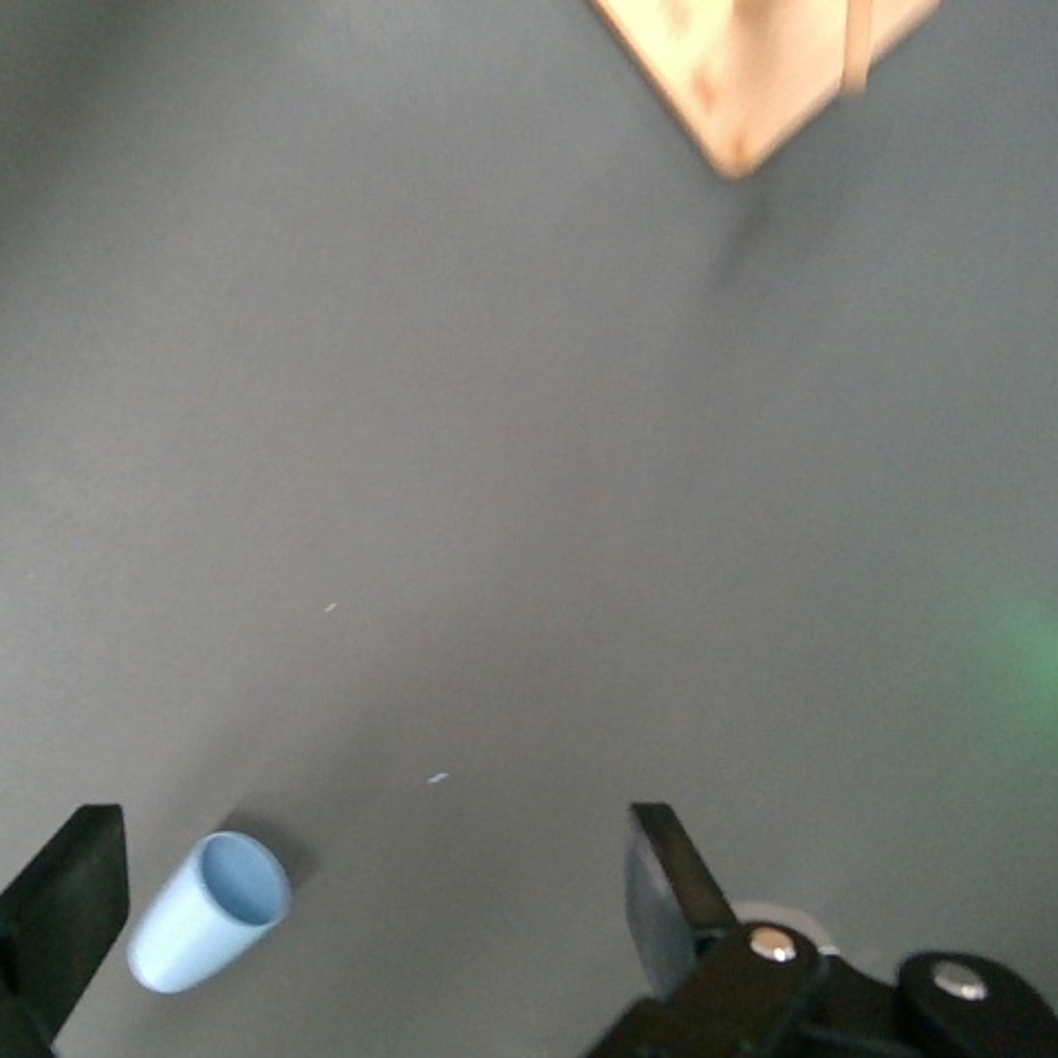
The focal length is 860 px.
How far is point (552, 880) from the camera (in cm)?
66.3
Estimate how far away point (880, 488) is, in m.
0.591
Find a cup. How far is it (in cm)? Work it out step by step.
Location: (225, 893)
Edge pixels: (139, 981), (270, 851)
Apparent size = √((270 - 139)² + (981 - 851)²) = 185 px
Physical size ≈ 12.8 cm
Distance from the camera = focal length · physical size / apparent size = 860 · 12.8 / 185 = 59.5 cm
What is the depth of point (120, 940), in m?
0.667
